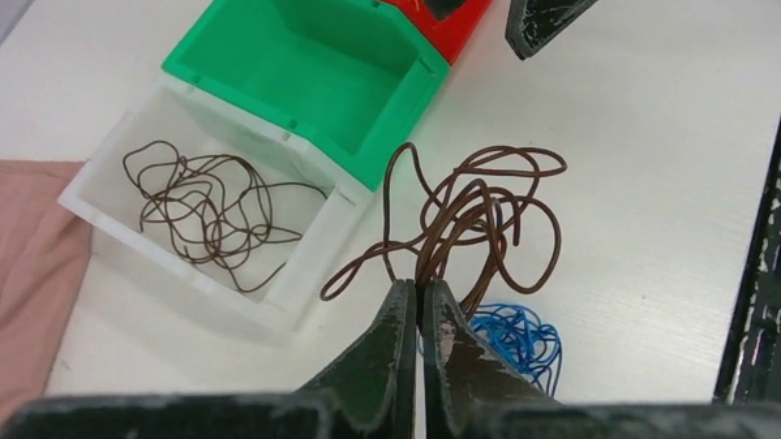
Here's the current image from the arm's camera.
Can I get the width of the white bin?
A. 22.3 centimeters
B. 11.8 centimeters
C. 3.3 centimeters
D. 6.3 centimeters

B. 11.8 centimeters

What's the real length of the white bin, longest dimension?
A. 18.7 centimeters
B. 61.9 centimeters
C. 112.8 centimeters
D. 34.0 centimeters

A. 18.7 centimeters

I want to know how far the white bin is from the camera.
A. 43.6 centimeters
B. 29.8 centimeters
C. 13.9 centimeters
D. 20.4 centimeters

A. 43.6 centimeters

